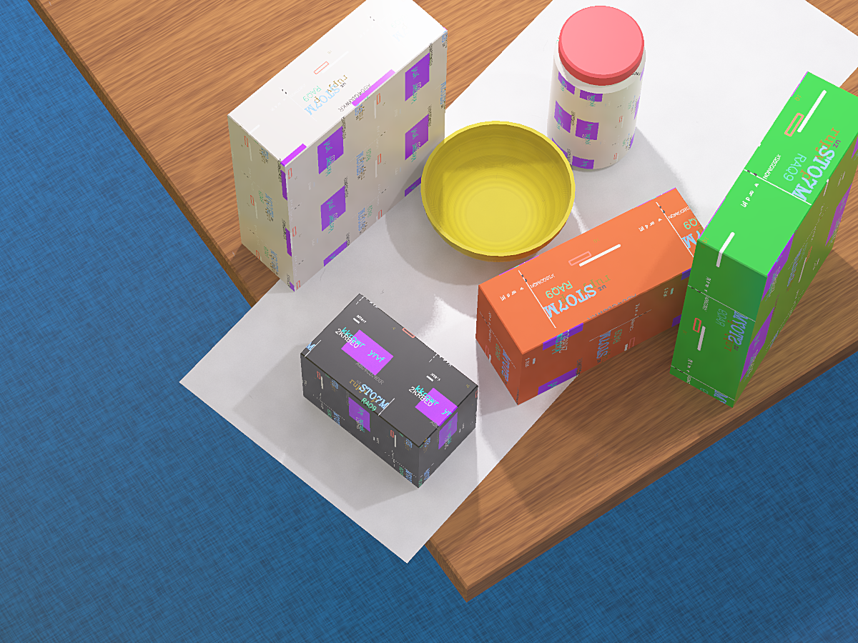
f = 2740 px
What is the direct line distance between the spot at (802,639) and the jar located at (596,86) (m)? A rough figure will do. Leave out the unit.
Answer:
1.1
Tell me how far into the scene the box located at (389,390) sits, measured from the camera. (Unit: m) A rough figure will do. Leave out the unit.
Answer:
2.0
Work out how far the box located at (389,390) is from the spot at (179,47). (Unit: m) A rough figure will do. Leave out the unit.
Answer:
0.4
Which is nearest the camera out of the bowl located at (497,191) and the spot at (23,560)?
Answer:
bowl located at (497,191)
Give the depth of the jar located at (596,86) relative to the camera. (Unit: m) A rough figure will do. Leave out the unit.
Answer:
2.1
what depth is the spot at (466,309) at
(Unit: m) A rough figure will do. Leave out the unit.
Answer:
2.1
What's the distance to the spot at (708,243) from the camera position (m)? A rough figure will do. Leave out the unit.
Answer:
1.9
